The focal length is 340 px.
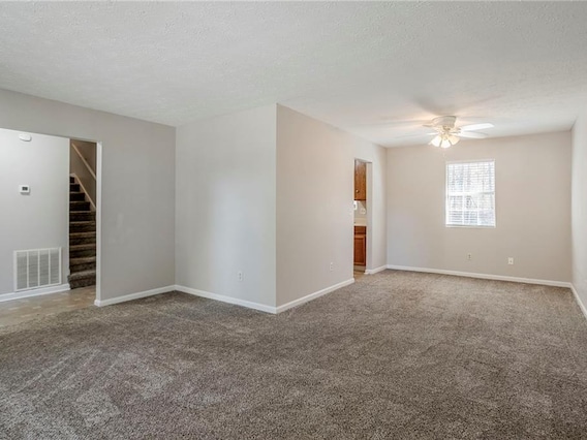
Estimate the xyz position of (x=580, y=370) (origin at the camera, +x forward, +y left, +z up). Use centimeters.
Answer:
(268, -222, -116)

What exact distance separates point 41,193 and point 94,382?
3.79 meters

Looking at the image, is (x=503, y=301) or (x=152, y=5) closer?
(x=152, y=5)

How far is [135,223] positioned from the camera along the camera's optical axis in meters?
4.74

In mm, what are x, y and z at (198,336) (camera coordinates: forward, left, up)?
(3352, 931, -1142)

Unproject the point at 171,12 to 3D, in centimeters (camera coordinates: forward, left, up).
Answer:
(215, 77, 131)

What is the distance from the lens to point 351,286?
541cm

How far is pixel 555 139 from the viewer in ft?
18.0

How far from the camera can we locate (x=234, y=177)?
14.6ft

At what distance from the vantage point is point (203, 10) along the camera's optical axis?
2122 millimetres

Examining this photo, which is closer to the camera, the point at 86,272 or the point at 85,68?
the point at 85,68

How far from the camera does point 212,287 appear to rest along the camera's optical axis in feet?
15.6

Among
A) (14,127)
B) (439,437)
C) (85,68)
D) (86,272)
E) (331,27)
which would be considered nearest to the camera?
(439,437)

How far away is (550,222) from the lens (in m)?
5.57

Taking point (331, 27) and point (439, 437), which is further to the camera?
point (331, 27)

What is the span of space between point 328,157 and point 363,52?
7.72ft

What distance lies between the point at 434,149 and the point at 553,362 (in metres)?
4.51

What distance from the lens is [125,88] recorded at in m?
3.52

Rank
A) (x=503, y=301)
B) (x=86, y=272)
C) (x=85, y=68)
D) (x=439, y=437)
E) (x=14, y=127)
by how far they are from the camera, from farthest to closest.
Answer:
(x=86, y=272), (x=503, y=301), (x=14, y=127), (x=85, y=68), (x=439, y=437)

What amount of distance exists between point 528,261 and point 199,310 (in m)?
5.31

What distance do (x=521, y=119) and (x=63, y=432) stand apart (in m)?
5.77

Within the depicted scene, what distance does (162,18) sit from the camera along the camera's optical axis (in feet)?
7.25

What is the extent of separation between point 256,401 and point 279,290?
1.94 meters
